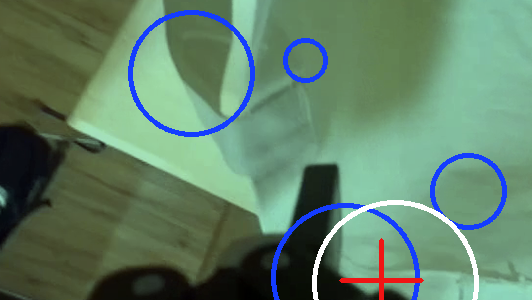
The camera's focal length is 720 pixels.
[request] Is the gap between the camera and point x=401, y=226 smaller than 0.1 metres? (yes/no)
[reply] no
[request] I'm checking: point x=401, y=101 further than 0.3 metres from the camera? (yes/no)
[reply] yes
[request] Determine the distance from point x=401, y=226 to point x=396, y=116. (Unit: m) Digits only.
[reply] 0.077
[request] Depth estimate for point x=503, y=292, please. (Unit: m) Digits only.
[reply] 0.305
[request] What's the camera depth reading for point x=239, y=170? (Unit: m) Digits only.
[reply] 0.264
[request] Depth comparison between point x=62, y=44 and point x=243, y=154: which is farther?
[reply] point x=62, y=44
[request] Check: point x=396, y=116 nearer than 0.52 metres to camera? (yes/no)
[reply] yes
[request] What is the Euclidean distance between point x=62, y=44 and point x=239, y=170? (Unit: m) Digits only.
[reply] 1.736
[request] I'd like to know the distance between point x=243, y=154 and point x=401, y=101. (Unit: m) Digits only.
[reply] 0.177
